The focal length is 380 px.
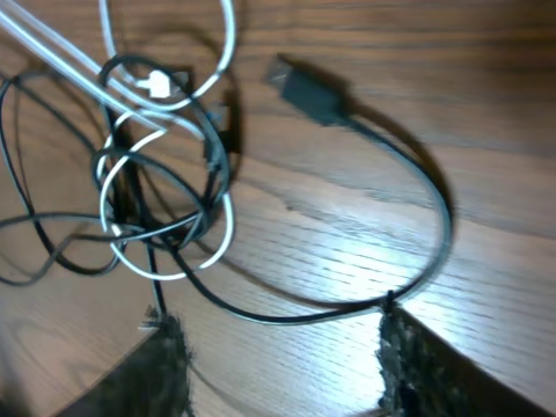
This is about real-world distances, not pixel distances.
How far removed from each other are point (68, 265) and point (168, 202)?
14.8 centimetres

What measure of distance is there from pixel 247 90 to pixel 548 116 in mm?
123

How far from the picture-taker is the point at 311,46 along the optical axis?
161mm

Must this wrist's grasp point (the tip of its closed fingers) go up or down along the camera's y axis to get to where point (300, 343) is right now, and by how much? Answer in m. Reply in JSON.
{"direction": "down", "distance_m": 0.041}

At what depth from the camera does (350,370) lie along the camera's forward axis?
0.652 feet

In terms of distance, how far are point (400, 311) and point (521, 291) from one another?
0.163ft

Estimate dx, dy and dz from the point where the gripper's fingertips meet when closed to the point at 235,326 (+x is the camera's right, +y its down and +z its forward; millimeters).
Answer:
(-25, 39, 139)

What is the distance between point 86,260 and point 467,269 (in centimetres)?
27.5

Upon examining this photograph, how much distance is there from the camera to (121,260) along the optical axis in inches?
10.75

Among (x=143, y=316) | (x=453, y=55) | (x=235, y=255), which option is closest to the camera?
(x=453, y=55)

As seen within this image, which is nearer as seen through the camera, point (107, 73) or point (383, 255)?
point (383, 255)

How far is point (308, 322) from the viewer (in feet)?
0.666

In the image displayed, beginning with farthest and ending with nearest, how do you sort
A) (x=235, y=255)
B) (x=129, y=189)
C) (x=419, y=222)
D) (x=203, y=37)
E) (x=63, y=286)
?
(x=63, y=286) → (x=129, y=189) → (x=235, y=255) → (x=203, y=37) → (x=419, y=222)

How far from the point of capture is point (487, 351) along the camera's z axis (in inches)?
6.28

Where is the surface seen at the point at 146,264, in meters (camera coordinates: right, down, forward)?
(-0.092, 0.039, 0.262)

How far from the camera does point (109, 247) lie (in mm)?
280

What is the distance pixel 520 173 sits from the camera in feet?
0.446

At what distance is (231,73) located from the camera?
185 mm

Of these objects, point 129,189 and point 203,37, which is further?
point 129,189

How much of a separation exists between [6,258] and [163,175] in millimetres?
269

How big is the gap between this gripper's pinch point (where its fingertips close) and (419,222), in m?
0.093

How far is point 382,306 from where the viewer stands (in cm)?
17.8

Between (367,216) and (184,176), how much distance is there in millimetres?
110

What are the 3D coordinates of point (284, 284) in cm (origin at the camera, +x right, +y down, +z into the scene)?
(0.3, 4.1, 20.5)

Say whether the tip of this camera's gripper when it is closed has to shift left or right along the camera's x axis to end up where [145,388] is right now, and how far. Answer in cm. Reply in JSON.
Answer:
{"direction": "left", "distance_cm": 2.4}

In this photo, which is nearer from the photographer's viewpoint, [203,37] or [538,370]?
[538,370]

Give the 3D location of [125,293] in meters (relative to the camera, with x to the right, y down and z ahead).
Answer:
(-0.117, 0.065, 0.286)
